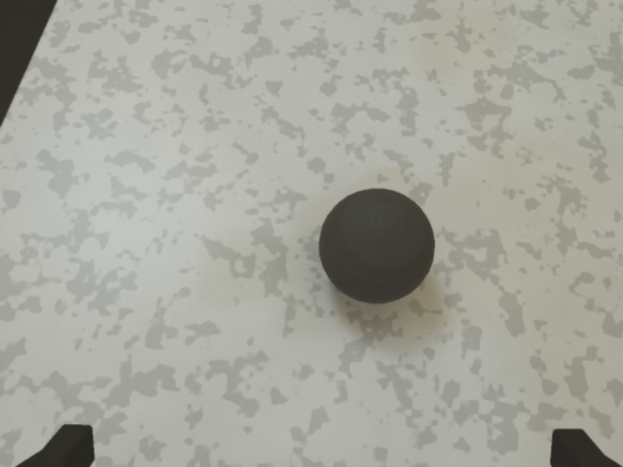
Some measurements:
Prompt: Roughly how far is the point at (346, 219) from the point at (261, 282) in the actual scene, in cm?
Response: 4.5 cm

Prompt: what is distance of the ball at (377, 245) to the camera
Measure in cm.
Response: 18.5 cm

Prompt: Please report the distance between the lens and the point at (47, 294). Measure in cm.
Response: 20.8 cm

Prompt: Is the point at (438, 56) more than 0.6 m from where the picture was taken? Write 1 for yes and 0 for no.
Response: 0

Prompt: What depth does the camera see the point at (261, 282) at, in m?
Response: 0.217 m

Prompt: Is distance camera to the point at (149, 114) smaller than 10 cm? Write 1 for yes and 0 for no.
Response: 0

